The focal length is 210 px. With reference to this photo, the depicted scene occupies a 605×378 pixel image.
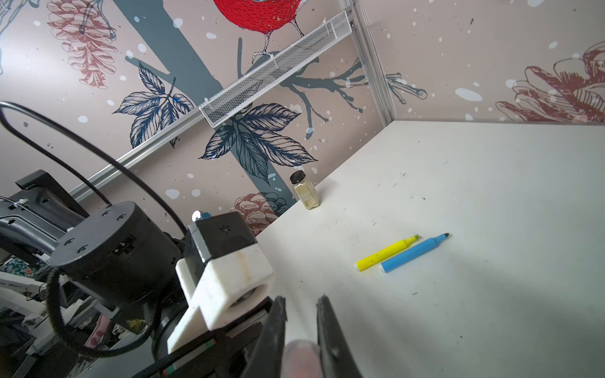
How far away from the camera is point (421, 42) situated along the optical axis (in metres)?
0.570

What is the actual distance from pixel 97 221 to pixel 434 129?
2.312ft

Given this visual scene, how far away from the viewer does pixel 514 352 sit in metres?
0.226

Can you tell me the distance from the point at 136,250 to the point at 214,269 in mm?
102

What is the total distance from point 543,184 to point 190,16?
0.794 m

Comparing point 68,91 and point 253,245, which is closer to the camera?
point 253,245

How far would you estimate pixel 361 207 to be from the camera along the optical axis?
51.7cm

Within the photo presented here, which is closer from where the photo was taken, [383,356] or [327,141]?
[383,356]

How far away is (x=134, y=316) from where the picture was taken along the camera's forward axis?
0.184 metres

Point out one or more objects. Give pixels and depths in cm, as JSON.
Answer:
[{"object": "uncapped yellow marker", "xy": [386, 254], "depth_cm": 37.8}]

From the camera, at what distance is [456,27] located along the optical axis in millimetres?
488

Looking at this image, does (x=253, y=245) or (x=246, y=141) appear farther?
(x=246, y=141)

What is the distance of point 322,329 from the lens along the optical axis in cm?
6.9

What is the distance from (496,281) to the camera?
27.8cm

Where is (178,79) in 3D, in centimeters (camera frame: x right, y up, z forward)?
(-32.2, 26.0, 55.3)

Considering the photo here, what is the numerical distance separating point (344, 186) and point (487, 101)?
0.395 metres

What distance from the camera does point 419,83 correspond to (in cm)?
64.2

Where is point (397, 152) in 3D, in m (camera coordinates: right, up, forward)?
(0.273, 0.088, 0.607)
